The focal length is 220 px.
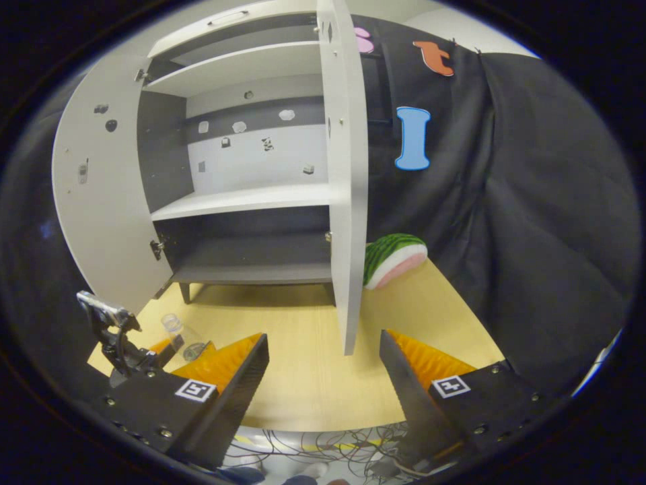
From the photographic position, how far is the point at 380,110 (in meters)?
0.608

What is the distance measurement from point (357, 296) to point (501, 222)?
91.1 cm

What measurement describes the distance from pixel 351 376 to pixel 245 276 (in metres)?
0.399

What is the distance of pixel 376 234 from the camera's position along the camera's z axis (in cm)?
85.9

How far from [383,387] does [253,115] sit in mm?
909

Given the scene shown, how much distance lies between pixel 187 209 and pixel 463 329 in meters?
0.813

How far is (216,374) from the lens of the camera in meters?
0.081

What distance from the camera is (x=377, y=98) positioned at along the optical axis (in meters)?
0.584

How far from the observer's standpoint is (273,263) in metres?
0.611

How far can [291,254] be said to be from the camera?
64.8 cm

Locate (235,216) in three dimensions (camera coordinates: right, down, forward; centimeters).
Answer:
(-31.5, -10.8, 73.0)

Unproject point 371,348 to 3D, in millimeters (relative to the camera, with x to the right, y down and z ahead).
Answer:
(120, 293, 459)

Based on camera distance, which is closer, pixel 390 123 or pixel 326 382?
pixel 326 382

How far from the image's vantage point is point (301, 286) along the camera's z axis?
2.309 ft

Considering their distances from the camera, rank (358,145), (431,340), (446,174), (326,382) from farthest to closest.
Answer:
(446,174) > (431,340) > (326,382) > (358,145)

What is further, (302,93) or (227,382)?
(302,93)

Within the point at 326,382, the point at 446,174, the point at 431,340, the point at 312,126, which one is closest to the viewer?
the point at 326,382

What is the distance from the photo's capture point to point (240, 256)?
648mm

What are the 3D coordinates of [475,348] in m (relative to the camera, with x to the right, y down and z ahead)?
(0.409, 0.316, 0.398)

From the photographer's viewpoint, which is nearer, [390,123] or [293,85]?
[293,85]

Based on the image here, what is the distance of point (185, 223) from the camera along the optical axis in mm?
604

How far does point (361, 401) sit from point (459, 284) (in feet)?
3.234

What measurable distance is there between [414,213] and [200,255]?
82.9 cm
